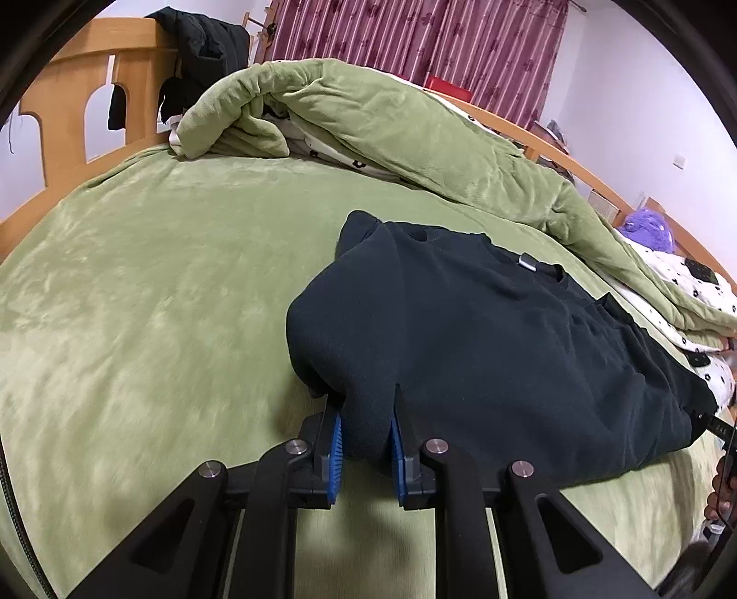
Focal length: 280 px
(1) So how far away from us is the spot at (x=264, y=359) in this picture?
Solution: 17.6 centimeters.
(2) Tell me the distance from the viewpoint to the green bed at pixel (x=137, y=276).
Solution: 19.8 centimeters.
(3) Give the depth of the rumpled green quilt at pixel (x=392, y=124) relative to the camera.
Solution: 48.9 centimeters.
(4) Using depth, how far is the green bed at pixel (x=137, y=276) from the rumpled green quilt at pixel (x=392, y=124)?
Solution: 54.1 centimeters.
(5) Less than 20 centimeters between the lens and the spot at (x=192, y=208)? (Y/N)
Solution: N.
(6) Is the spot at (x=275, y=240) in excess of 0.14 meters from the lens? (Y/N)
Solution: Y.
